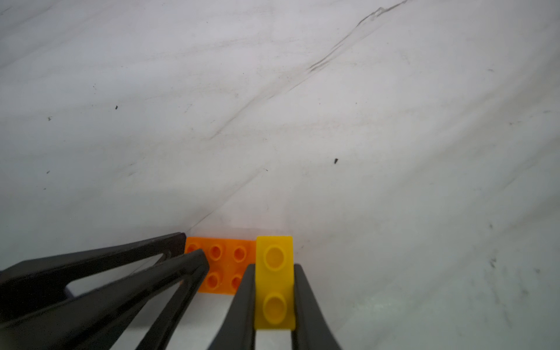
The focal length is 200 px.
### Suppose the orange brick seen at (230, 254) and the small yellow lego brick seen at (275, 315) were shifted, keeping their distances from the camera, so it looked straight through both. Which would be in front, the small yellow lego brick seen at (275, 315) or the orange brick seen at (230, 254)?
the small yellow lego brick

### With only the camera's flash lighting them and equally reflective surfaces, which should I tell someone will look dimmer, the small yellow lego brick seen at (275, 315) or the orange brick seen at (230, 254)?
the orange brick

